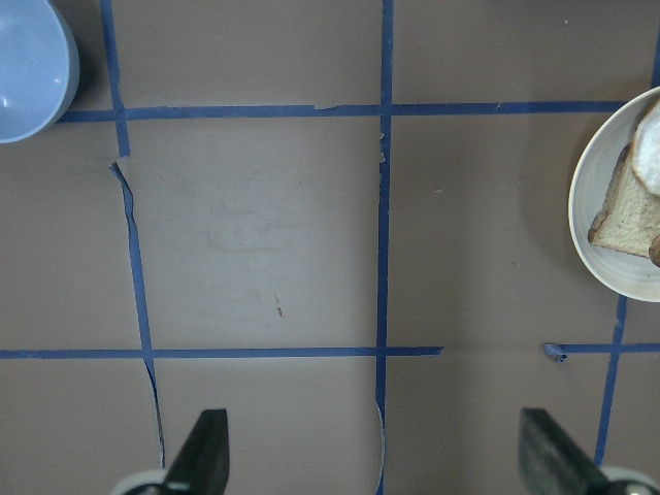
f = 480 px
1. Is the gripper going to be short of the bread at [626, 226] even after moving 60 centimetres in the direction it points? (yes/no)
No.
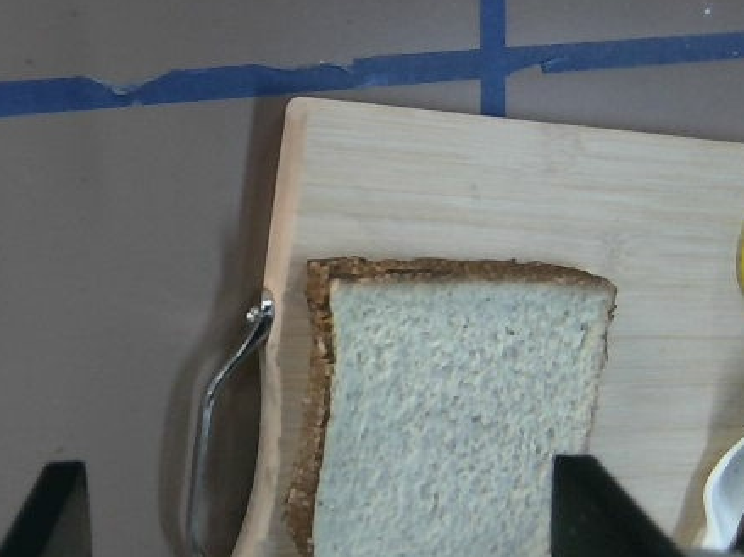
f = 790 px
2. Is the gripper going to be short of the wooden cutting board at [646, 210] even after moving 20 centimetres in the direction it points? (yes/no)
No.
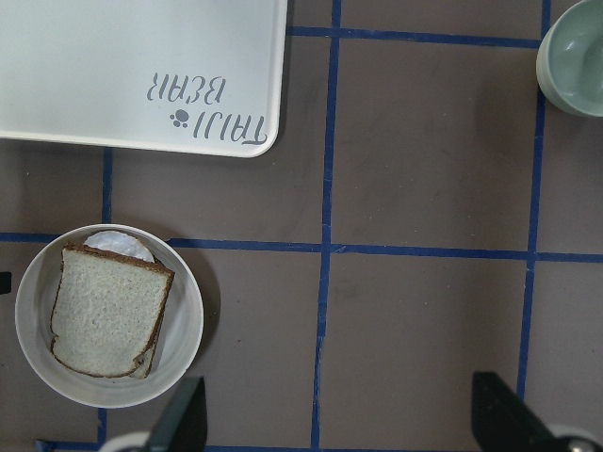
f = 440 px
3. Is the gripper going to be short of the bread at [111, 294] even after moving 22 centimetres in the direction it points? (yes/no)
Yes.
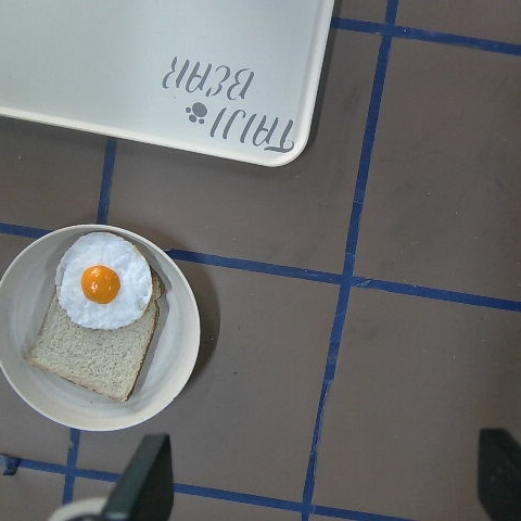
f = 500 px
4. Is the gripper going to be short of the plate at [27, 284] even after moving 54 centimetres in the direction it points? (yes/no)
No.
